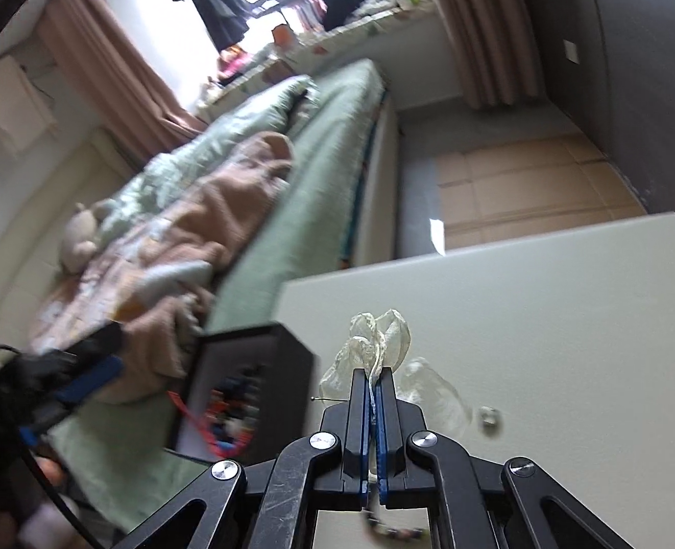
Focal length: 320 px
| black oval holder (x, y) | Can't see any black oval holder. |
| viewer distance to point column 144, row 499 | 24.9 cm. |
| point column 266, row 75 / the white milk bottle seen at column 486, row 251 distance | Not in view. |
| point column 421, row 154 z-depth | 129.2 cm. |
